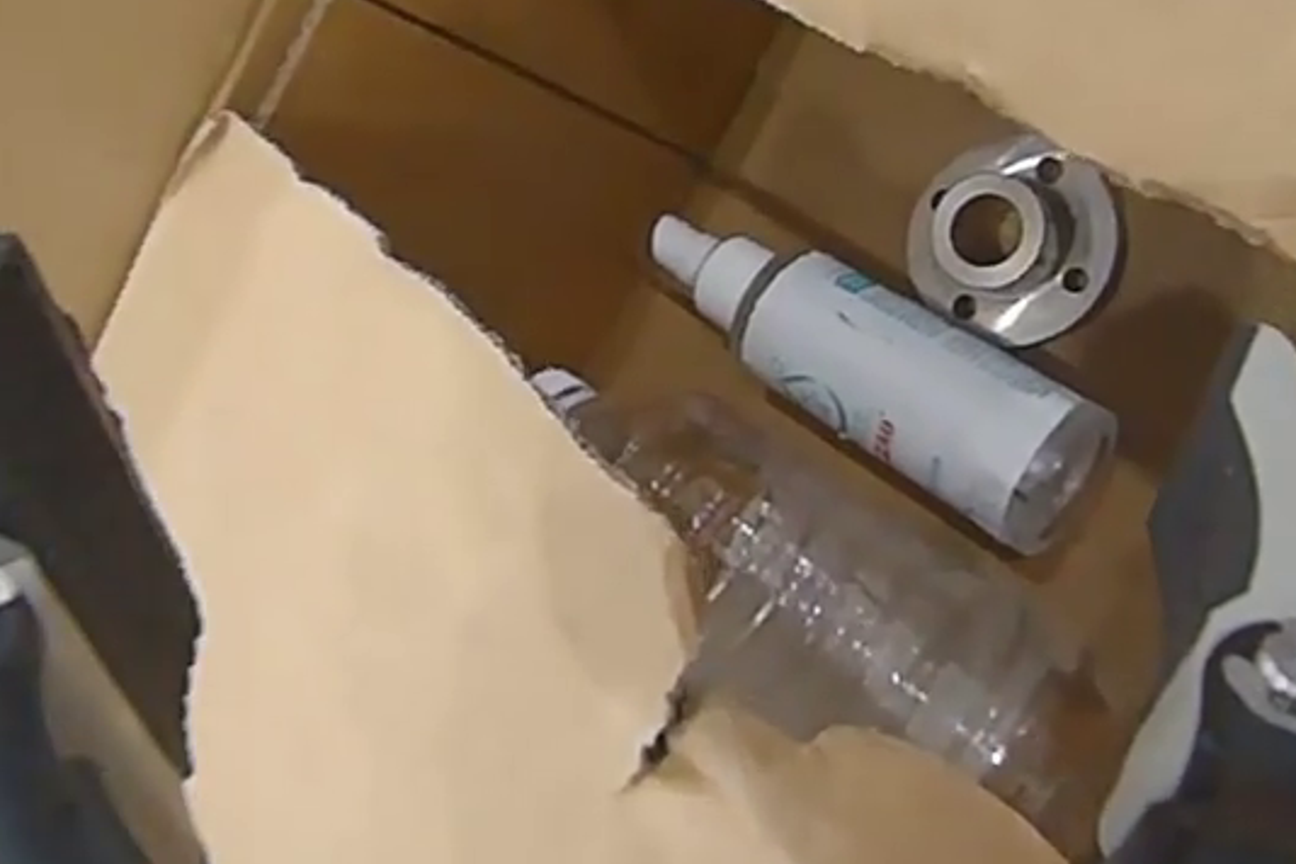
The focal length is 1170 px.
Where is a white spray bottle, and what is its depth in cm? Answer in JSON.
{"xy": [877, 374], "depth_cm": 28.8}
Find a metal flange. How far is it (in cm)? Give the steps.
Location: (1008, 231)
Edges: (926, 194), (1115, 289)
Span in the image = sqrt((1115 - 926)^2 + (289 - 194)^2) = 212 px
Actual span: about 5.3 cm
Distance from the camera = focal length * actual span / span in the image = 1170 * 5.3 / 212 = 29.2 cm
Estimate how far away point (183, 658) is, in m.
0.11
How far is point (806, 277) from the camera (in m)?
0.30
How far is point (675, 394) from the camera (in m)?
0.36
